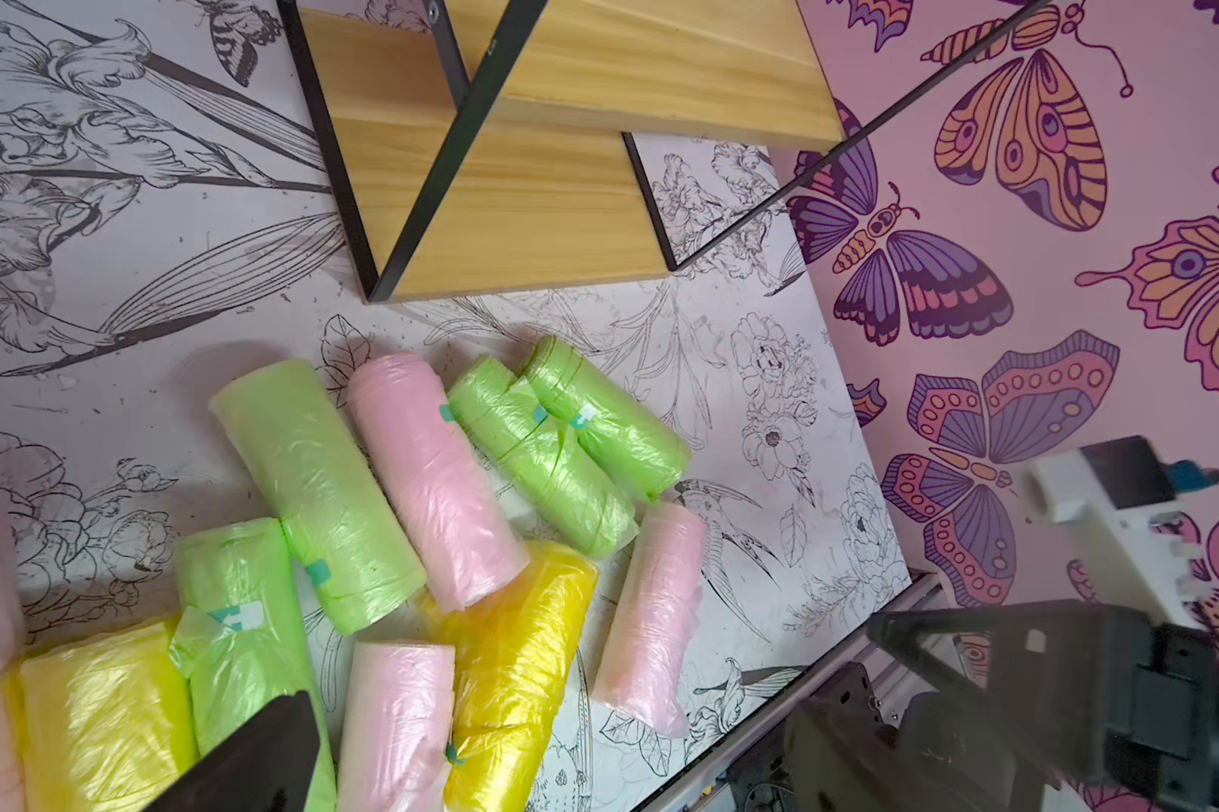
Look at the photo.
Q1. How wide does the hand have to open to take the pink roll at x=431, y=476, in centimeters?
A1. roughly 5.2 centimeters

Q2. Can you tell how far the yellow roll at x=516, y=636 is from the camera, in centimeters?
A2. The camera is 28.7 centimeters from the yellow roll at x=516, y=636.

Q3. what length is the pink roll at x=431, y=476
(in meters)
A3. I'd say 0.140 meters.

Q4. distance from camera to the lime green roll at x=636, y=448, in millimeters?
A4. 362 millimeters or so.

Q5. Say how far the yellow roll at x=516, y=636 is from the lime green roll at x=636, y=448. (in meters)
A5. ~0.148 meters

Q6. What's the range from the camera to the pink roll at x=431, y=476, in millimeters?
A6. About 283 millimeters from the camera.

